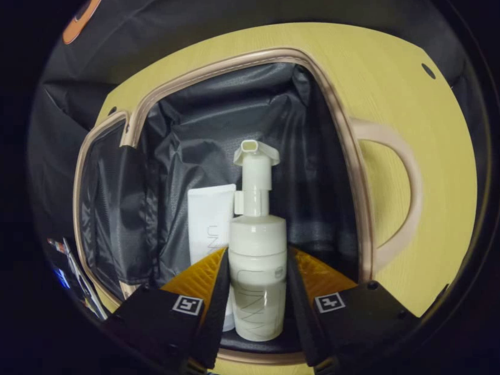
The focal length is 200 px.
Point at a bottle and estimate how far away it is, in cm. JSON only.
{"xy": [257, 227], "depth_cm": 11.7}
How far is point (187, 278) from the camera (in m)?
0.10
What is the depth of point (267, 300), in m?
0.11
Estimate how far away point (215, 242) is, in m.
0.19
